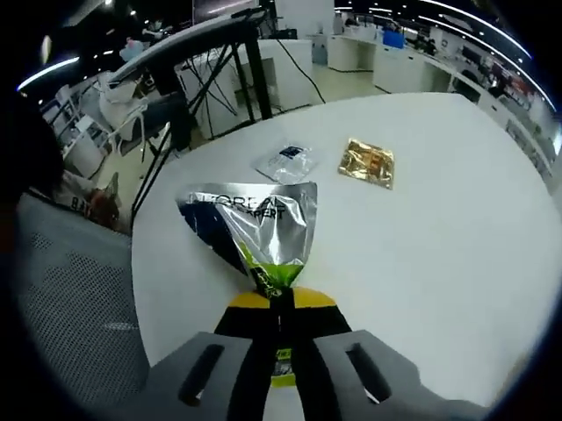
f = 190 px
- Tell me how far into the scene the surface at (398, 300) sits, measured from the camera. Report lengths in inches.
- 4.3 inches.
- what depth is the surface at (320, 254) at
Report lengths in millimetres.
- 141 millimetres.
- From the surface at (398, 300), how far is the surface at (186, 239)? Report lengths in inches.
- 7.6 inches.
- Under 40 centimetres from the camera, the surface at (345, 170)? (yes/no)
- Yes.
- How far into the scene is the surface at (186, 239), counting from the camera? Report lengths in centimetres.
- 16.3 centimetres.
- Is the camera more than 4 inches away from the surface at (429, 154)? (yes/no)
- Yes.
